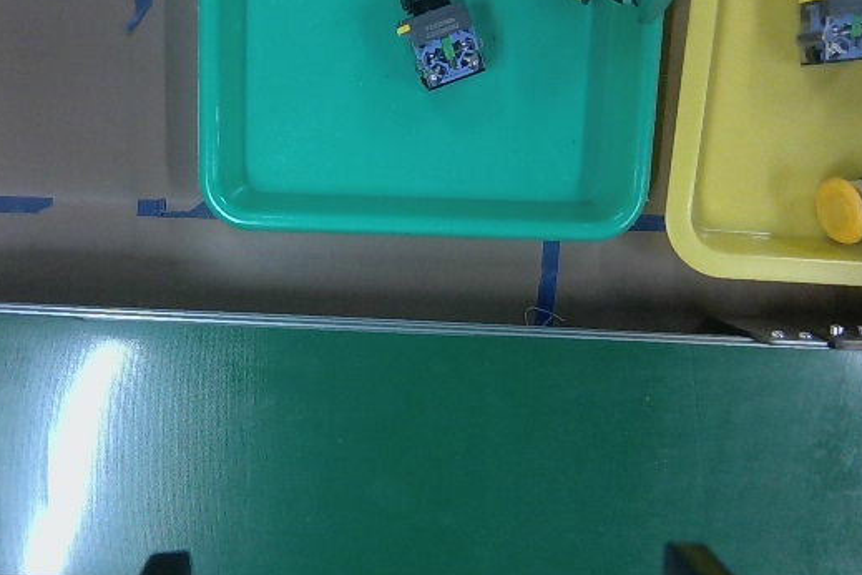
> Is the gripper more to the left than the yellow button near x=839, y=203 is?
Yes
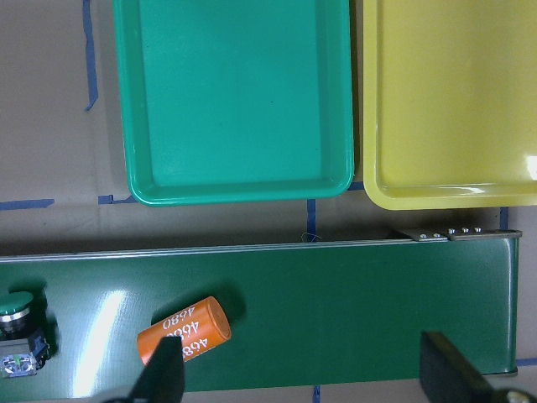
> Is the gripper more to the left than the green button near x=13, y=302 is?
No
